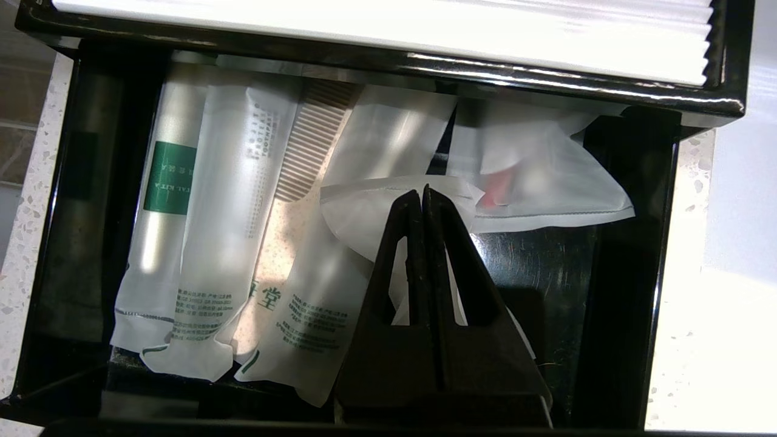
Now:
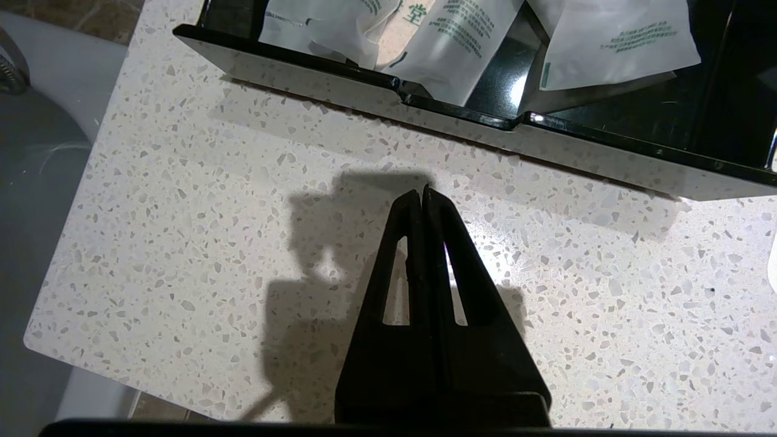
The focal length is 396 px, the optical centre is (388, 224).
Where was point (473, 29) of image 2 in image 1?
[321, 330]
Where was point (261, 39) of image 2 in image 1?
[113, 340]
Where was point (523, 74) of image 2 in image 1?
hidden
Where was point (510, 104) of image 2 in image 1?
hidden
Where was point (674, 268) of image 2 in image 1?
out of view
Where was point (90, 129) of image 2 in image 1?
hidden
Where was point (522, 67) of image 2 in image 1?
hidden
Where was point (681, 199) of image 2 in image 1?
out of view
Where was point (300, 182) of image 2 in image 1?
out of view
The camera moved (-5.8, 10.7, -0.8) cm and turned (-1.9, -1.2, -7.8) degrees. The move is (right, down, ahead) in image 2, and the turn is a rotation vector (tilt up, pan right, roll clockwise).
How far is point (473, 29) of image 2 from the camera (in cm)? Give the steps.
In image 1: (321, 330)
Lens distortion: small
Corrected for the turn = (321, 330) rotated by (1.9, 1.2, 7.8) degrees = (317, 306)
Parallax in y = 306 − 29 = 277 px
Pixels from centre = 306 − 224 = 82 px
Depth = (focal length × move down − pixels from centre × move ahead) ÷ parallax = (396 × 10.7 − 82 × (-0.8)) ÷ 277 = (4237.2 − (-65.6)) ÷ 277 = 4302.8 ÷ 277 = 15.5 cm
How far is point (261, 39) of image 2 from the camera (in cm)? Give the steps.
In image 1: (113, 340)
Lens distortion: small
Corrected for the turn = (113, 340) rotated by (1.9, 1.2, 7.8) degrees = (115, 288)
Parallax in y = 288 − 39 = 249 px
Pixels from centre = 288 − 224 = 64 px
Depth = (focal length × move down − pixels from centre × move ahead) ÷ parallax = (396 × 10.7 − 64 × (-0.8)) ÷ 249 = (4237.2 − (-51.2)) ÷ 249 = 4288.4 ÷ 249 = 17.2 cm
